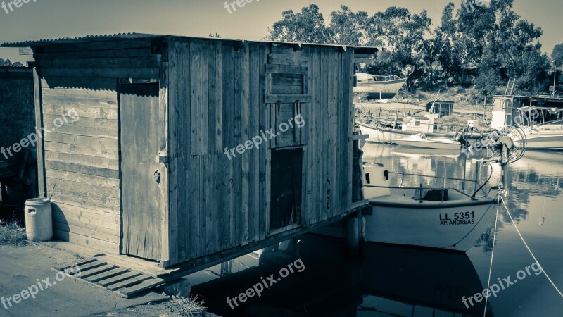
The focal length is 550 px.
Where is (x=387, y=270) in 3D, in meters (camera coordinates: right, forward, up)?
(3.48, 18.05, -3.66)

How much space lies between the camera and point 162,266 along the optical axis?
10328 millimetres

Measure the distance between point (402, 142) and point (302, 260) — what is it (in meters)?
35.4

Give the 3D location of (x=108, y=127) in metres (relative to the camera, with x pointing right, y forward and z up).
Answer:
(-3.52, 11.15, 0.62)

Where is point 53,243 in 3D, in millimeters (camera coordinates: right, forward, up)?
(-4987, 12039, -1858)

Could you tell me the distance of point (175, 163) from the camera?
33.9 feet

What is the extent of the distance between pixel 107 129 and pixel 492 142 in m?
13.2

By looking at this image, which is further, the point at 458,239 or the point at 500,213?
the point at 500,213

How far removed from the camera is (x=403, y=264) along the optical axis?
18.4 m

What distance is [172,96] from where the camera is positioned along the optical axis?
10.2m

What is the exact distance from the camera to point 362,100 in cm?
7762

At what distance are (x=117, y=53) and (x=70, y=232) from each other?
4.14 metres

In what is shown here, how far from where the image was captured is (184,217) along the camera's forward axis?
10594 millimetres

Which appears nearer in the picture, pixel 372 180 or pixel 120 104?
pixel 120 104

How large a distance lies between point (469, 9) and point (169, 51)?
3007 inches

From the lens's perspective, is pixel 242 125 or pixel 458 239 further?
pixel 458 239

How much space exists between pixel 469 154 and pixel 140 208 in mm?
40978

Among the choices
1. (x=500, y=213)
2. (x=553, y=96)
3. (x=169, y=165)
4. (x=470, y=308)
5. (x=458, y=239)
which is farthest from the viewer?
(x=553, y=96)

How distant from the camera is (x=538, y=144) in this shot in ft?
161

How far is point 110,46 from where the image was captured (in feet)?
35.8

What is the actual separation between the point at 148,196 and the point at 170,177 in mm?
734

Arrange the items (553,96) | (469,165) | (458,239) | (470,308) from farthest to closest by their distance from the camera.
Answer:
(553,96), (469,165), (458,239), (470,308)

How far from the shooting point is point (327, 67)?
46.6 ft
